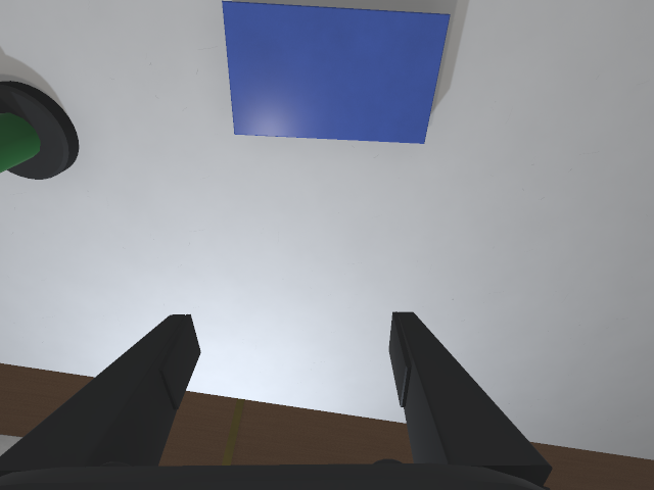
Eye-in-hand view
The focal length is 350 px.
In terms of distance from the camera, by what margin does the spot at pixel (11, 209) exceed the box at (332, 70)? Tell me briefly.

About 108 mm further away.

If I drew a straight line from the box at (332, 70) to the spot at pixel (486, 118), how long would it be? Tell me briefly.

My estimate is 161 mm.

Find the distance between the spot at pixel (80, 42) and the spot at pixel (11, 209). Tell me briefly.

That's roughly 216 mm.

